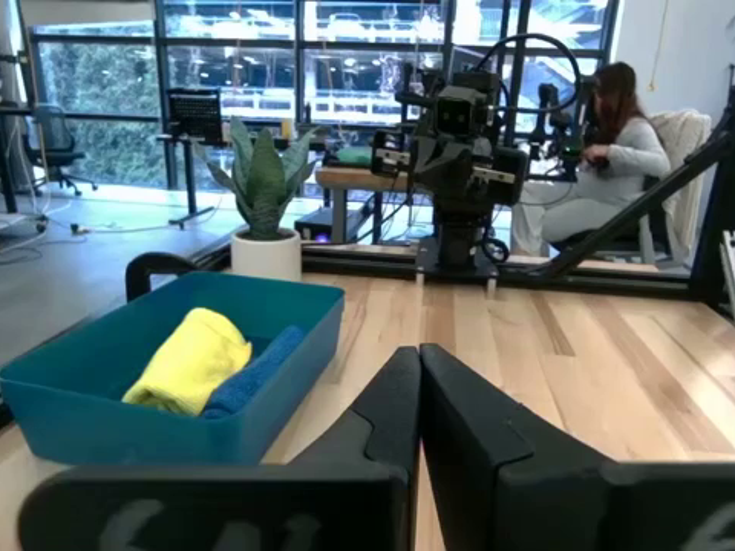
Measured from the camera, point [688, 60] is 3036 millimetres away.
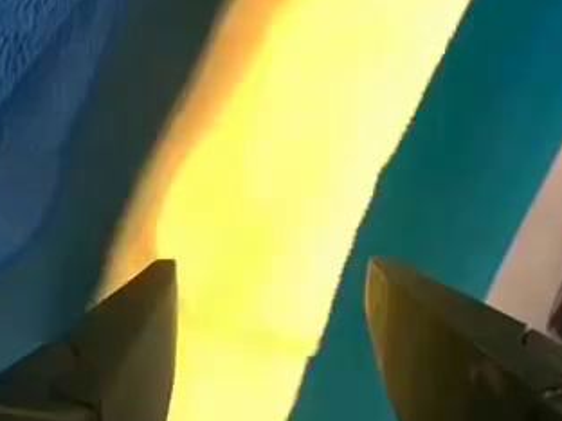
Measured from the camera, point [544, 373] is 67 millimetres away.
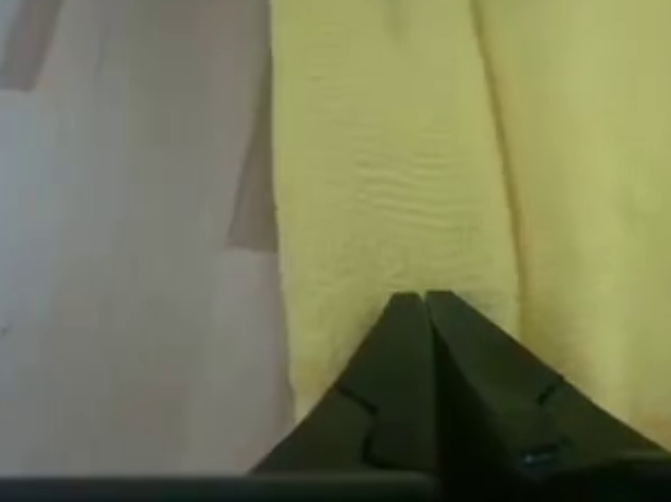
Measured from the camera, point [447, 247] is 128 millimetres away.
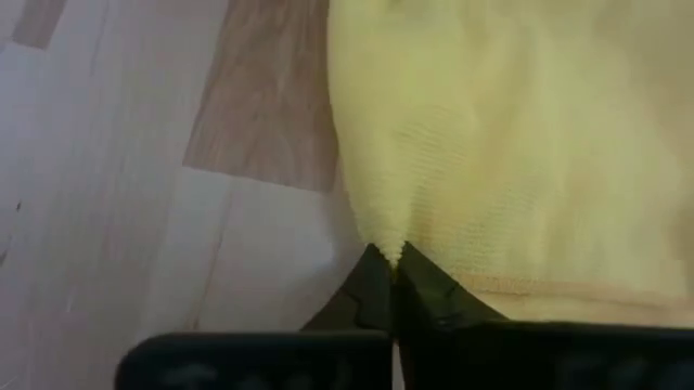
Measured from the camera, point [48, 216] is 91 millimetres away.
